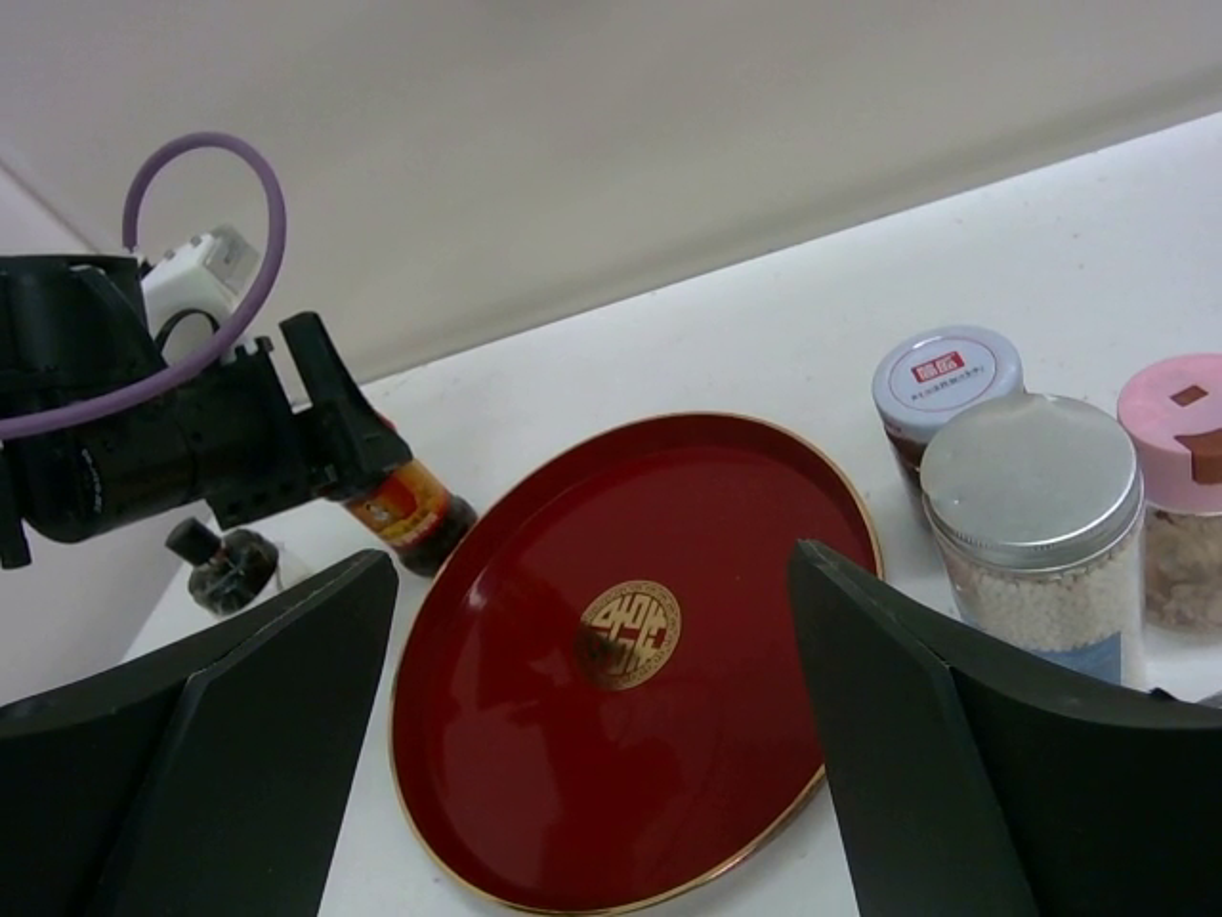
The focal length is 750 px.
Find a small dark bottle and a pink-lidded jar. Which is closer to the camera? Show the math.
Small dark bottle: at (422, 520), depth ≈ 51.8 cm
Pink-lidded jar: at (1169, 409), depth ≈ 25.3 cm
Comparison: 25.3 < 51.8
Closer: pink-lidded jar
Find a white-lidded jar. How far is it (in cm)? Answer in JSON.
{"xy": [1028, 478], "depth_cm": 21.5}
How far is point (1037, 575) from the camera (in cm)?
21.1
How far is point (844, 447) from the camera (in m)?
0.450
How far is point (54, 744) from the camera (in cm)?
6.0
